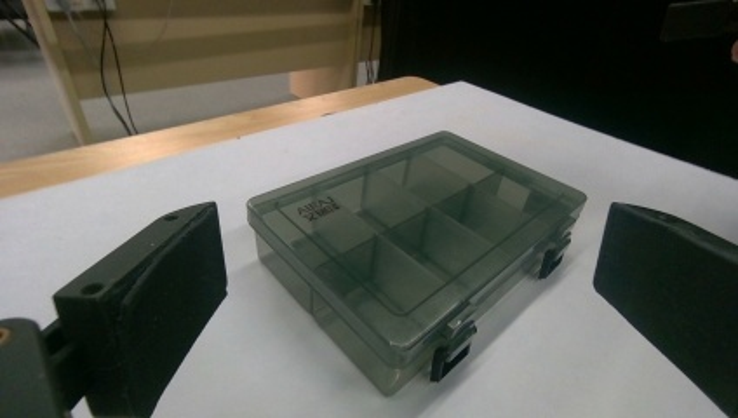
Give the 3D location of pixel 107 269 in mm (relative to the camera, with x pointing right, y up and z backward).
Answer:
(-43, -10, -61)

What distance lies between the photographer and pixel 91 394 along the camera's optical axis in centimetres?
5.8

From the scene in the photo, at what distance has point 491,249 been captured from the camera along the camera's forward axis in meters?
0.217

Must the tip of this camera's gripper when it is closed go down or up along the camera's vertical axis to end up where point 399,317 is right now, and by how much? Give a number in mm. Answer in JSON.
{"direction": "down", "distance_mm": 48}

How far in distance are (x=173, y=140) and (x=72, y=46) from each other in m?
1.122

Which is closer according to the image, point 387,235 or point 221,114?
point 387,235

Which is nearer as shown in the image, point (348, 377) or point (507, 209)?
point (348, 377)

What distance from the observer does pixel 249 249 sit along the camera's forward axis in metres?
0.263

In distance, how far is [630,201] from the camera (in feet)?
1.199

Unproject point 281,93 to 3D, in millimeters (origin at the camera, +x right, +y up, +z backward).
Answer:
(-546, 721, -2347)

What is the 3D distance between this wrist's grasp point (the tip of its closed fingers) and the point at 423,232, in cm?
14.6

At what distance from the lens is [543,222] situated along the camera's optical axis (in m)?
0.245

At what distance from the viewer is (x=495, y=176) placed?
294 mm

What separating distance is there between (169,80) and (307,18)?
0.625 meters

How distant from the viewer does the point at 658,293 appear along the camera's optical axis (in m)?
0.079

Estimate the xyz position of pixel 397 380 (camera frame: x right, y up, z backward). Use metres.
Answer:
(0.014, -0.081, -0.179)

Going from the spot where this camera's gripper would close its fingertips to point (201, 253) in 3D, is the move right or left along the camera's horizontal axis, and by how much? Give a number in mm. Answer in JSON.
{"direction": "left", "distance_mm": 45}

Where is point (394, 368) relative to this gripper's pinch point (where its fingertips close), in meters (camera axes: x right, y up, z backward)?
(0.001, -0.067, -0.053)

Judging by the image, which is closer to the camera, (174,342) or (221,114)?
(174,342)

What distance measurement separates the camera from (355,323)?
17.5 centimetres

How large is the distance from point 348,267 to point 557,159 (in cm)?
33.1

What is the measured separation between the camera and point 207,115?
2006mm

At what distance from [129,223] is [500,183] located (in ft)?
0.909

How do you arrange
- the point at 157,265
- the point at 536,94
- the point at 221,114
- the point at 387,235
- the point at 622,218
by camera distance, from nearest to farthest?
the point at 157,265
the point at 622,218
the point at 387,235
the point at 536,94
the point at 221,114

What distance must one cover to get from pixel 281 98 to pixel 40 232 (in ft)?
7.083

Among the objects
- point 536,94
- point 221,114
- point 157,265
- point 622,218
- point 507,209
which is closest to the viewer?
point 157,265

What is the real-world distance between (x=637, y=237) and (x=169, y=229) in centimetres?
10.0
